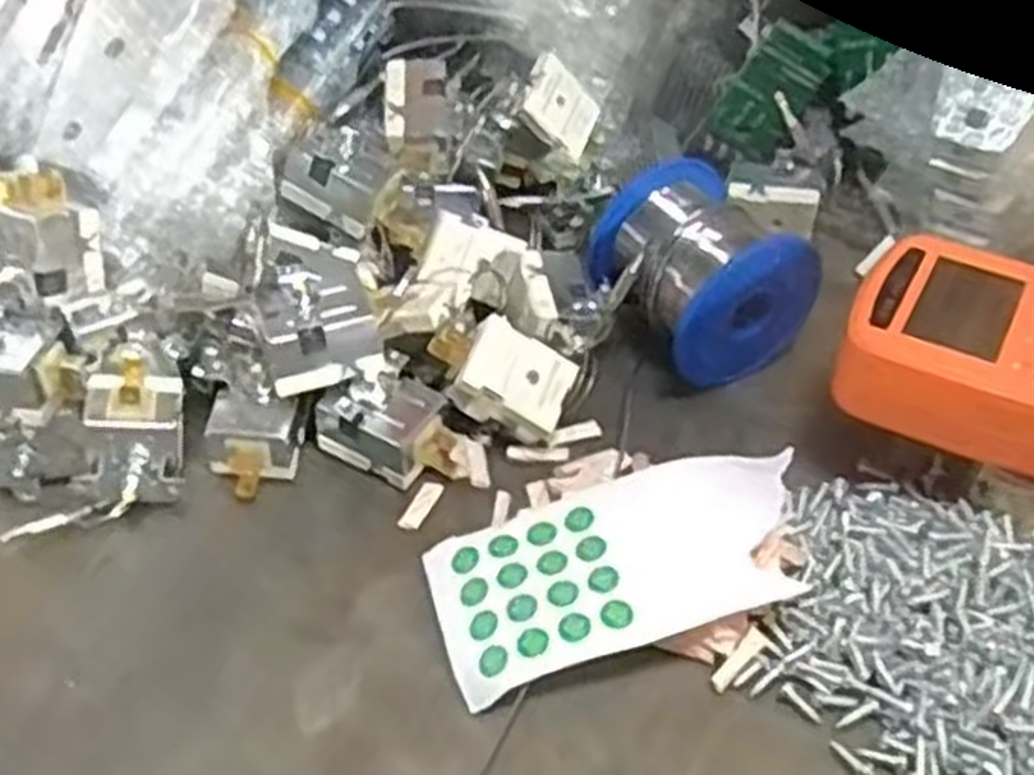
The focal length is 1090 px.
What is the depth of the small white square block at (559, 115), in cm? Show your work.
Edges: (542, 52), (575, 164)
True span ≈ 4.8 cm
Span in the image = √((575 − 542)² + (164 − 52)²) = 117 px
Distance from the camera = focal length × true span ÷ span in the image = 1090 × 4.8 ÷ 117 = 44.7 cm
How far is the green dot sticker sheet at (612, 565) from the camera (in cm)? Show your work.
Edges: (439, 628), (786, 502)
True span ≈ 11.6 cm
Span in the image = √((786 − 439)² + (628 − 502)²) = 369 px
Distance from the camera = focal length × true span ÷ span in the image = 1090 × 11.6 ÷ 369 = 34.3 cm
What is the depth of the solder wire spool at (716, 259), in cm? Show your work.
Edges: (622, 186), (787, 349)
True span ≈ 9.0 cm
Span in the image = √((787 − 622)² + (349 − 186)²) = 232 px
Distance from the camera = focal length × true span ÷ span in the image = 1090 × 9.0 ÷ 232 = 42.3 cm
